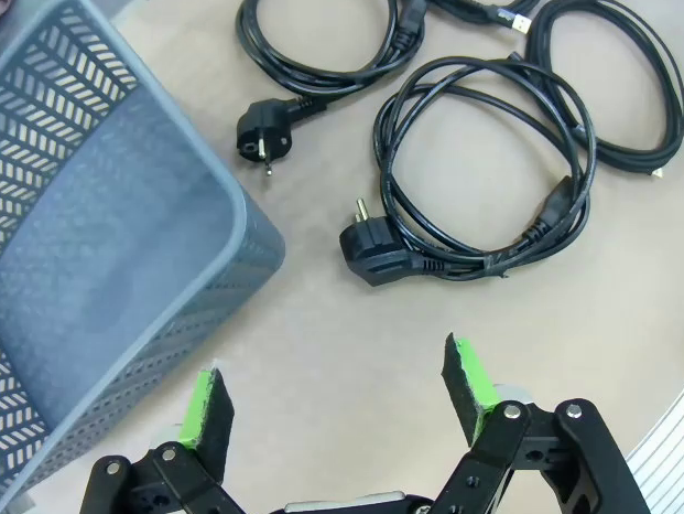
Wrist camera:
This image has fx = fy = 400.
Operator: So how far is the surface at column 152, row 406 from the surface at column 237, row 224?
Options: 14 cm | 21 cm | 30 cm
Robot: 21 cm
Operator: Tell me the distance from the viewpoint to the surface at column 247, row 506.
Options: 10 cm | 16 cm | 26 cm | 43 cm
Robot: 26 cm
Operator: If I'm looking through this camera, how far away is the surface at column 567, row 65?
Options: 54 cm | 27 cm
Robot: 27 cm
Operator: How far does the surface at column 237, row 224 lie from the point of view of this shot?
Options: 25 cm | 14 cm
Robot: 14 cm
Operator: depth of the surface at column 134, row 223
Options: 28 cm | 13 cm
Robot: 28 cm
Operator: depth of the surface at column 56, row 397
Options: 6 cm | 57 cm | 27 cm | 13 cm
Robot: 27 cm
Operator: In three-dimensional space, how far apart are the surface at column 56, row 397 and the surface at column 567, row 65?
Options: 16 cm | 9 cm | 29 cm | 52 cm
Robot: 52 cm
